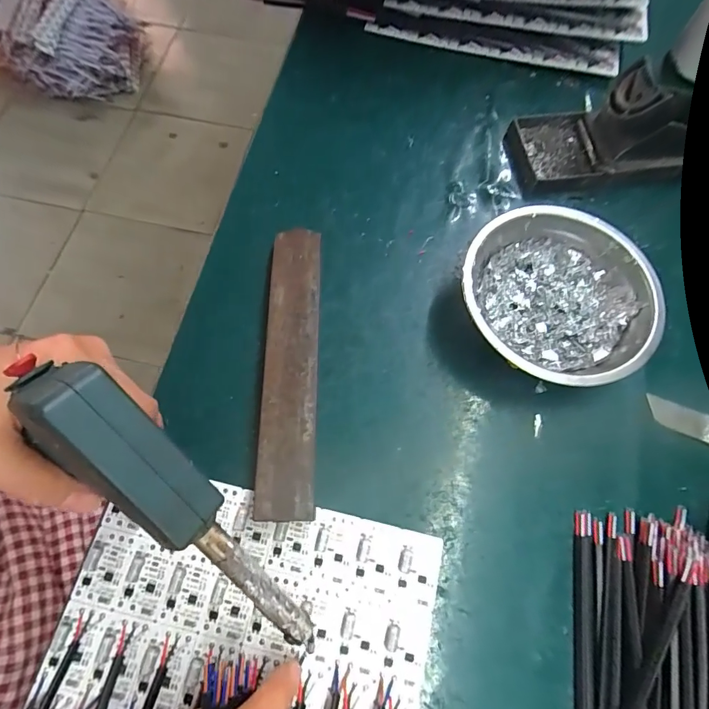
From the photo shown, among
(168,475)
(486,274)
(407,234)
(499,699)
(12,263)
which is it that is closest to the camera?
(168,475)

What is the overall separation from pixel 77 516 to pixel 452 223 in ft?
1.261

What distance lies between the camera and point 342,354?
11.51 inches

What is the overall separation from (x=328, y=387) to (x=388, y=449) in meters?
0.058

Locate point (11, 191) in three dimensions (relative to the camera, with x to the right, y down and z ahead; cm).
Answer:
(-104.2, -49.6, 125.7)

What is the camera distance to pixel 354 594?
0.795 ft

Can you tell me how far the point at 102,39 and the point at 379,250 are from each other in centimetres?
157.8

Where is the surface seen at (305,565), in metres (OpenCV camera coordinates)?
(-0.029, 0.126, 0.247)

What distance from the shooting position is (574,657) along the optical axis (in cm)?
23.8

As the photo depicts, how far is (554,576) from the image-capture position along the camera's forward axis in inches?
9.84

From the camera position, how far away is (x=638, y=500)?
0.870 feet

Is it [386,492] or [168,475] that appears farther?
[386,492]

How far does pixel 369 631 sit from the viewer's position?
0.236m

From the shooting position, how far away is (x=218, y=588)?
0.776 ft

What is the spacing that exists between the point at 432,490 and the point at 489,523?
40mm

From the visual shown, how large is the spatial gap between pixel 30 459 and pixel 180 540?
0.085 meters

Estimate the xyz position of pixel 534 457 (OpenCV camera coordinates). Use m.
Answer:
(0.119, 0.068, 0.273)

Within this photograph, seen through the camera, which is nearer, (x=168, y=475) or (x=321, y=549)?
(x=168, y=475)

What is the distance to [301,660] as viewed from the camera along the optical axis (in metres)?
0.230

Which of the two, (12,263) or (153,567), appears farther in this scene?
(12,263)

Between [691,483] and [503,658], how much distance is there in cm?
16.2

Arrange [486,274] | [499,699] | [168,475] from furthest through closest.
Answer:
[486,274] > [499,699] > [168,475]

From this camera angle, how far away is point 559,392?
286 mm
